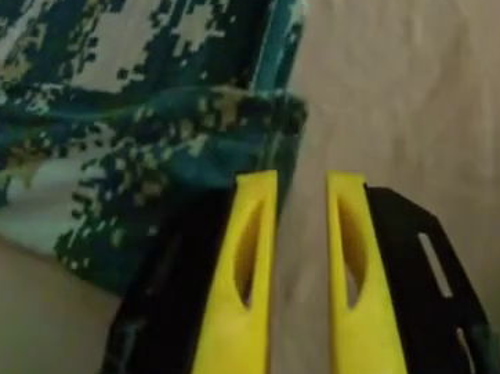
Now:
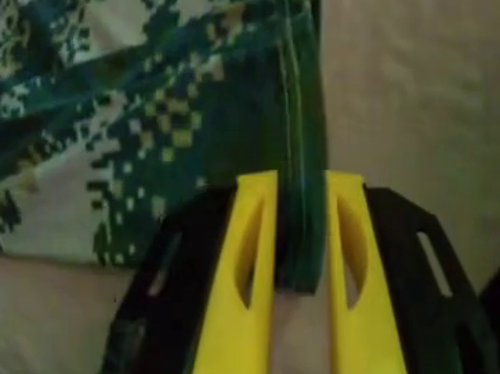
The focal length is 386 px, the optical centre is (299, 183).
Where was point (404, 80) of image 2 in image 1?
[389, 145]
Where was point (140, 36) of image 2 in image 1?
[141, 54]
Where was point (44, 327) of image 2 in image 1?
[11, 314]
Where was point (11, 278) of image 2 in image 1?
out of view
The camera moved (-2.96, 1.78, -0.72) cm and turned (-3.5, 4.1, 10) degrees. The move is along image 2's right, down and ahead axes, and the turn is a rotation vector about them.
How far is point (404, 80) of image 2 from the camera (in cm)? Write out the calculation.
Match in image 1: (389, 145)
Lens distortion: small
With the camera's turn undone = (389, 145) rotated by (3.5, -4.1, -10) degrees = (351, 109)
Parallax in x = 351 - 404 = -53 px
Pixels from centre = 351 - 299 = 52 px
Depth = (focal length * move right - pixels from centre * move ahead) / parallax = (386 * (-2.96) - 52 * (-0.72)) / (-53) = (-1142.56 - (-37.44)) / (-53) = -1105.12 / (-53) = 20.9 cm
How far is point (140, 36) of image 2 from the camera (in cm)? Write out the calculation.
Match in image 1: (141, 54)
Lens distortion: too large to triangulate
Depth by eye ~ 22.0 cm
